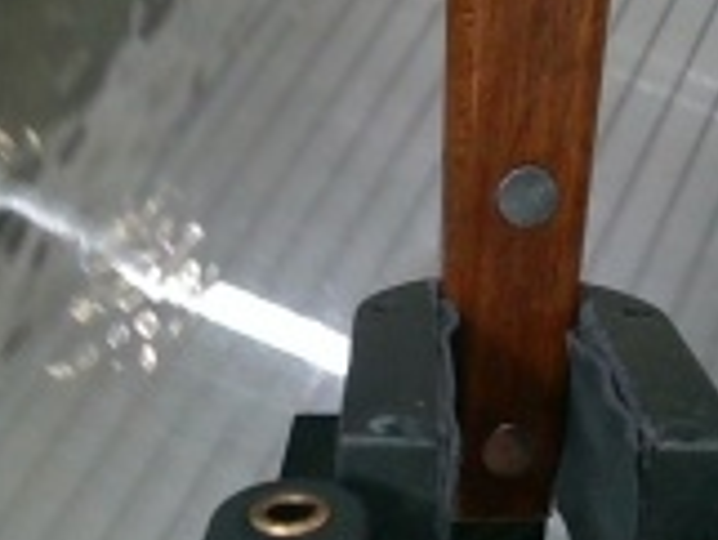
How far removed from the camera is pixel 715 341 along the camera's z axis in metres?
0.204

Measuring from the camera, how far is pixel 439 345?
0.086m

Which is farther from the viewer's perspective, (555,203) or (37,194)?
(37,194)

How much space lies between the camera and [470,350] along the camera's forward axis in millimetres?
91

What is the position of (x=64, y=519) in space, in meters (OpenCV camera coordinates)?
(-0.058, 0.050, 0.195)

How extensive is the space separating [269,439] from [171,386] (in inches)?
0.95

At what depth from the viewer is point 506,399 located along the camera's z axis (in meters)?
0.092

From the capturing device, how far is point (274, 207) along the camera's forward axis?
221mm

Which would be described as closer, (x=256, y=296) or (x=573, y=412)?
(x=573, y=412)

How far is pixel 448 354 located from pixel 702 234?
0.485ft

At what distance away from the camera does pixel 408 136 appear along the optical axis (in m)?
0.227

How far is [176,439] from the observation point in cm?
20.0

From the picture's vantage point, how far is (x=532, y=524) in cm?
9.4

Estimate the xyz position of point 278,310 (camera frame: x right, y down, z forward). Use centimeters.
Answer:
(-1.7, 0.9, 21.1)

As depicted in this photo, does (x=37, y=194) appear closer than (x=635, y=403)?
No

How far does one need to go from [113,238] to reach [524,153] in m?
0.151

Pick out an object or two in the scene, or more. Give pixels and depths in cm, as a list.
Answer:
- wooden handle (537, 24): 8.1 cm
